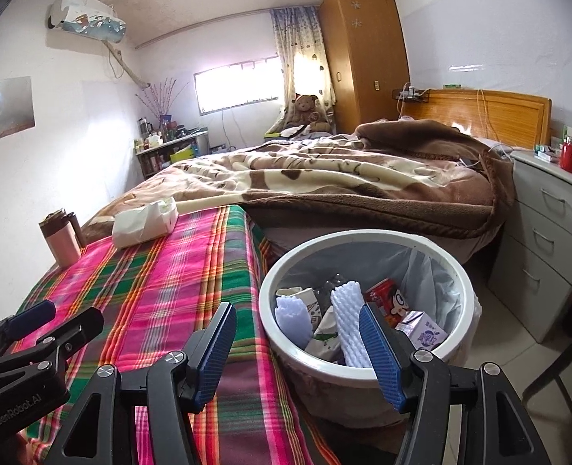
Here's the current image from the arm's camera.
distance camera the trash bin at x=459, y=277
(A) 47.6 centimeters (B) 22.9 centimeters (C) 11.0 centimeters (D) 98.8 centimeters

B

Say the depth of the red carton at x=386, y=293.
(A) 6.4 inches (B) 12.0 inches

B

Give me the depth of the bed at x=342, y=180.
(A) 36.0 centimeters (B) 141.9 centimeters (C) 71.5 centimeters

C

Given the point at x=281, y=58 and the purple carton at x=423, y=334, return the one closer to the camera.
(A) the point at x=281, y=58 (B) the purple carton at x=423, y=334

B

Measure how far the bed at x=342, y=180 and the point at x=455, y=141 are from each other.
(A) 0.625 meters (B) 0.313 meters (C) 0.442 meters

A

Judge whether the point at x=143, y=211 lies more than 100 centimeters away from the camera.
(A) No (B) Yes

A

